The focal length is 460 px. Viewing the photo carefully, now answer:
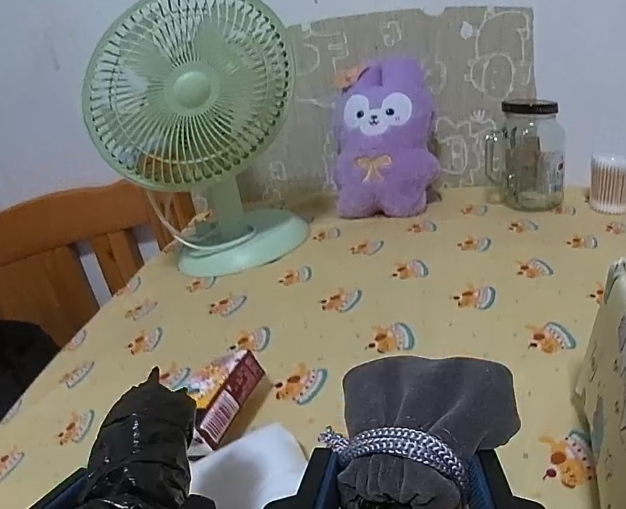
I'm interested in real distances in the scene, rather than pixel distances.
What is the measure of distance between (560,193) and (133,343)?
525 mm

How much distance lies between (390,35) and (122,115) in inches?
15.27

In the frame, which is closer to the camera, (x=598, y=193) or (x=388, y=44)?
(x=598, y=193)

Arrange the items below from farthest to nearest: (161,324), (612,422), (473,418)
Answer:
(161,324) → (612,422) → (473,418)

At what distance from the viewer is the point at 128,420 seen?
0.14 m

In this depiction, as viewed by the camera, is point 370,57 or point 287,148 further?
point 287,148

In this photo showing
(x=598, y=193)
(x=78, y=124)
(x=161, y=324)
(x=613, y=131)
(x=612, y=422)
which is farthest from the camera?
(x=78, y=124)

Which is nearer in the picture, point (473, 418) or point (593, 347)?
point (473, 418)

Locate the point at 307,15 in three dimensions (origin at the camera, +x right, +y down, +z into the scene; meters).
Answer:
(-0.025, -0.356, 0.616)

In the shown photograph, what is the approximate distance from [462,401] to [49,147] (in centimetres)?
92.1

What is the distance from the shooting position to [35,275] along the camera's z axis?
88.6 centimetres

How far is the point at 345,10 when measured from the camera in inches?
23.71

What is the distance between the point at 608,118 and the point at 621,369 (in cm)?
58.4

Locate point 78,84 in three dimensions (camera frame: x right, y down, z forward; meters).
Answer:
(-0.436, -0.326, 0.721)

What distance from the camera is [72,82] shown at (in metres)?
0.72

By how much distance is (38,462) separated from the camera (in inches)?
11.14

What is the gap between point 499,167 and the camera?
545 millimetres

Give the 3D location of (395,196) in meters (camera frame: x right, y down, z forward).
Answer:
(0.103, -0.075, 0.573)

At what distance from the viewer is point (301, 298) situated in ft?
1.39

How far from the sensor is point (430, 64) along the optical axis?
0.61 m

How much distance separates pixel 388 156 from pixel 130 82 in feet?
1.05

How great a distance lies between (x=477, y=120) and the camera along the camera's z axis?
622mm

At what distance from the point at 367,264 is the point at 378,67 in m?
0.31
